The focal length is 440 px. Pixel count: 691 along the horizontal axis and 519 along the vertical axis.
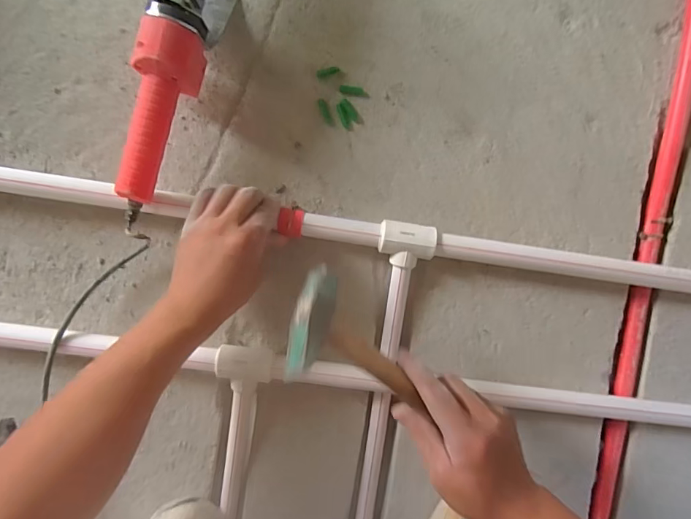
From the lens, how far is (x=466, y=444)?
0.35 m

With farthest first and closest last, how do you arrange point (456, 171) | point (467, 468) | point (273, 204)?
point (456, 171) > point (273, 204) > point (467, 468)

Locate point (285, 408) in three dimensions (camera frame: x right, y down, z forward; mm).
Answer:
(-70, 173, 508)

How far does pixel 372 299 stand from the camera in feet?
1.67

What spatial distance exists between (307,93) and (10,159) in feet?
1.08

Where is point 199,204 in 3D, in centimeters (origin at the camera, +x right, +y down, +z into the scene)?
(-14.6, -5.5, 43.4)

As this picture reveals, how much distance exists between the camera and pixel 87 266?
18.97 inches

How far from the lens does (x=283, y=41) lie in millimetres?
481

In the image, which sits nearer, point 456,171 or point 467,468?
point 467,468

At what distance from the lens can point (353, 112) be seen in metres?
0.49

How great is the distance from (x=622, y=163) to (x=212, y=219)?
45.8cm

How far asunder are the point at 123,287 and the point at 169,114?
7.83 inches

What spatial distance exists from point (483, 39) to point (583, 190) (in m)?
0.20

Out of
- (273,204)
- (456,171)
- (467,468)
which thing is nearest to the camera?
(467,468)

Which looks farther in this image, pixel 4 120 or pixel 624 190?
pixel 624 190

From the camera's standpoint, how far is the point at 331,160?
49.5 cm

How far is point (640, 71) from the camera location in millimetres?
516

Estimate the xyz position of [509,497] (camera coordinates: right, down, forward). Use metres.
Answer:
(0.128, 0.187, 0.349)

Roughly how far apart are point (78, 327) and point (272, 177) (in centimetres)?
27.4

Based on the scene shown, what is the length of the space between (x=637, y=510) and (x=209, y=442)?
515 mm

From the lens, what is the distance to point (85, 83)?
1.533ft

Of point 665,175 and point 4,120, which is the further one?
point 665,175

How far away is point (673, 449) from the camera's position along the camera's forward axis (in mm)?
542
